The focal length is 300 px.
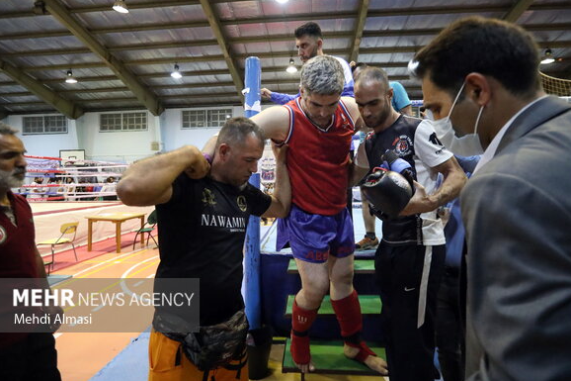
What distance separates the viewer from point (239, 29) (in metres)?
10.9

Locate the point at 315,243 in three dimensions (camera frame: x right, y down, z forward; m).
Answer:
(0.20, 0.35, 2.00)

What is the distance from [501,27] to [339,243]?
1573mm

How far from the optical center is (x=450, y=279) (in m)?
2.12

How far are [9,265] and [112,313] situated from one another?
2.69 m

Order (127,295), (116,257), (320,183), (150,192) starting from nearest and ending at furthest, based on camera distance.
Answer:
(150,192) < (320,183) < (127,295) < (116,257)

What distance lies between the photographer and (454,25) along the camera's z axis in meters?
0.84

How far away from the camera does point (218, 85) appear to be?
47.1 ft

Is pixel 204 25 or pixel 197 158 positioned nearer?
pixel 197 158

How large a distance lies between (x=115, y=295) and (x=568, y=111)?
5159mm

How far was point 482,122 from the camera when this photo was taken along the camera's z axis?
0.83m

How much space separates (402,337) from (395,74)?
45.0 ft

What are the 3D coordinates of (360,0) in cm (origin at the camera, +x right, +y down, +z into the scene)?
(237, -603, 942)

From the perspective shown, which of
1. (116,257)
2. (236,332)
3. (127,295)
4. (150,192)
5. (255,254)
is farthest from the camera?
(116,257)

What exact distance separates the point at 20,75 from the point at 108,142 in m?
4.57

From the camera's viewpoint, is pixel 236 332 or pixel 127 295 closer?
pixel 236 332

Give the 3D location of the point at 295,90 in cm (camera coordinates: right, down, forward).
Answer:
(51, -488, 1456)

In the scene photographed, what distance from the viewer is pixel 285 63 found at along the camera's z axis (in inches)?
504

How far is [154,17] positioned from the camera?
10204 mm

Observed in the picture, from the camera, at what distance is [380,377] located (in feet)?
8.37

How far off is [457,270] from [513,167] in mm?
1808

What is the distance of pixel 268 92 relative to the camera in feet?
9.06

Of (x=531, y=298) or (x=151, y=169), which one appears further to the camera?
(x=151, y=169)
